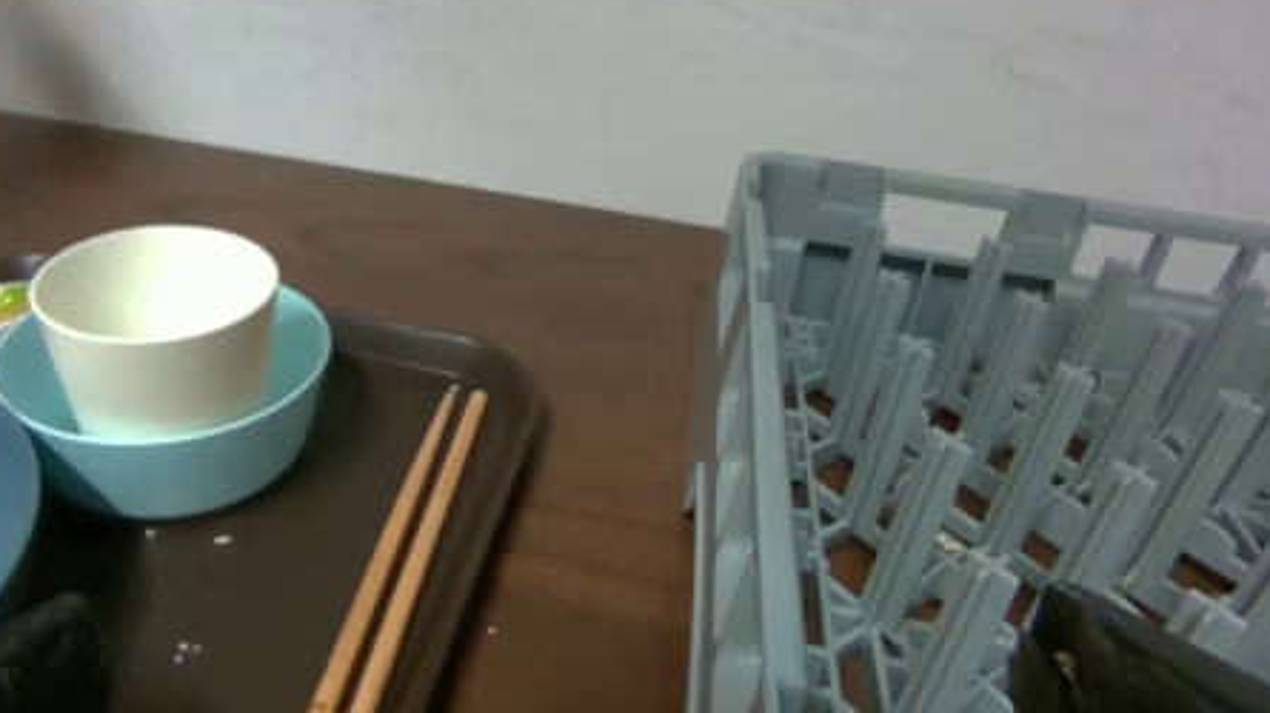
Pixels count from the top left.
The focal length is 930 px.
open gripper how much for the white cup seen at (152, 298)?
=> 0.065 m
